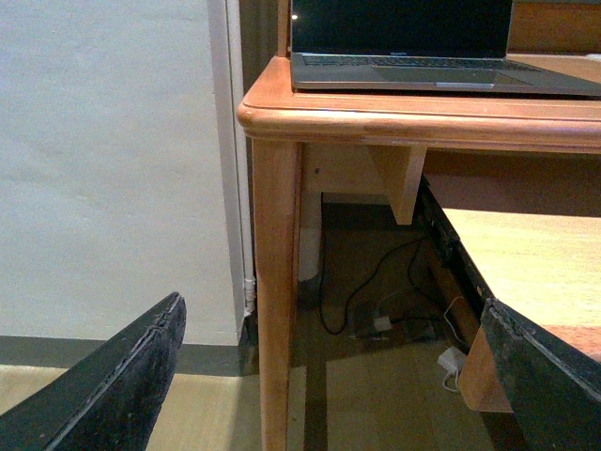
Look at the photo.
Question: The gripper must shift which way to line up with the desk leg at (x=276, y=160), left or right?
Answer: Left.

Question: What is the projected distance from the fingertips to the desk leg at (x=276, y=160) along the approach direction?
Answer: 8.8 inches.

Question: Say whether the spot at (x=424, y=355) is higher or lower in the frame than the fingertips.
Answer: Lower.

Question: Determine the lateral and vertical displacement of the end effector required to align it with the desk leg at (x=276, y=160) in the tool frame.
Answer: 1.1 inches left, 1.4 inches down.

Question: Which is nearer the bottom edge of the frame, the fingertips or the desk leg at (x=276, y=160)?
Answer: The fingertips.

